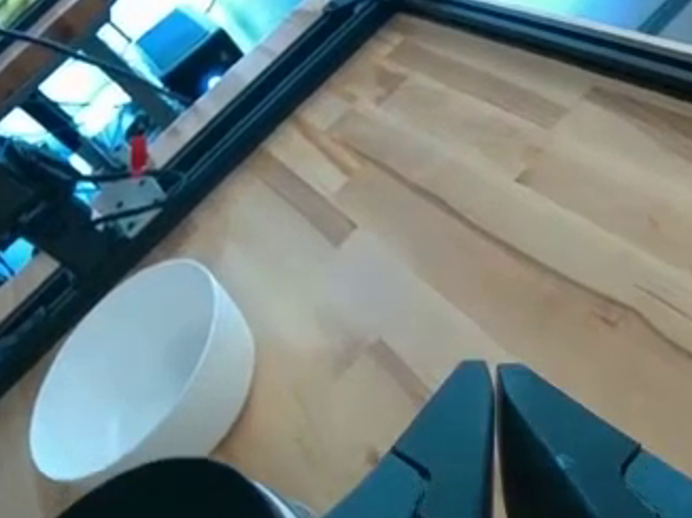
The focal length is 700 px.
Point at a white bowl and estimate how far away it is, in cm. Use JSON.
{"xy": [145, 383], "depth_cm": 50.1}
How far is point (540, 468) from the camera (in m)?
0.081
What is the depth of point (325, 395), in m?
0.421
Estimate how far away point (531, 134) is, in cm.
46.7
